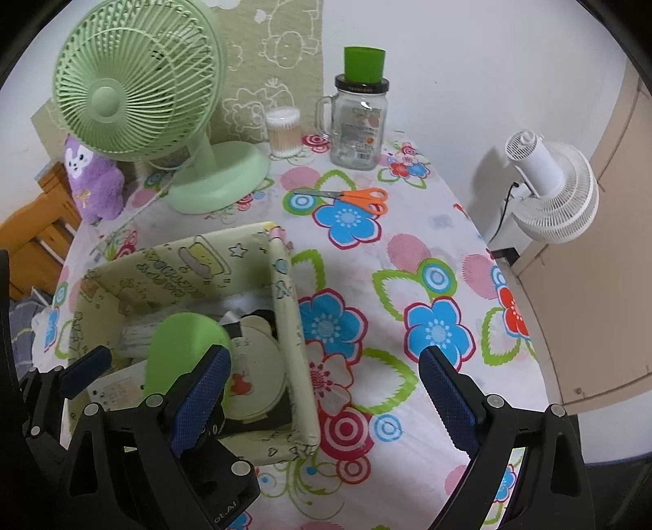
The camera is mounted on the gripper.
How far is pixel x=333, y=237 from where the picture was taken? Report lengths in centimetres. 29
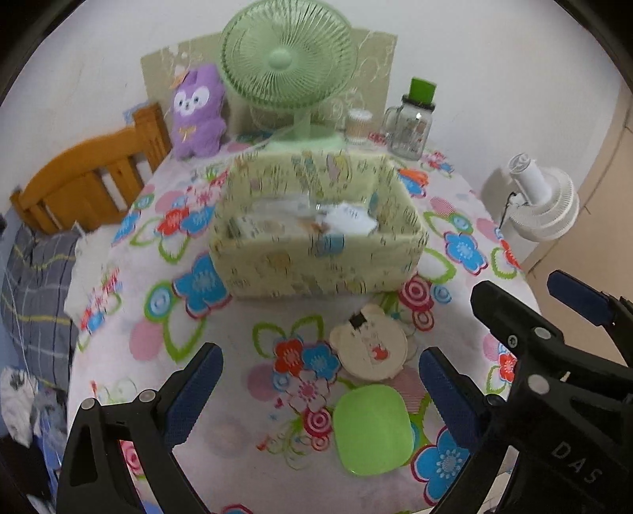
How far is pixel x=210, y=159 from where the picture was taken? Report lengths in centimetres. 44
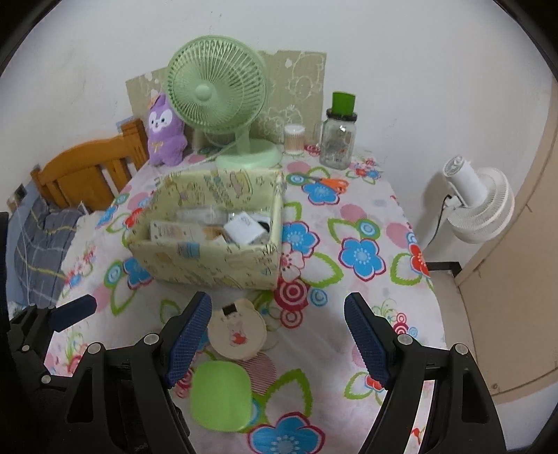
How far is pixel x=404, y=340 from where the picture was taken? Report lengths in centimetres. 7
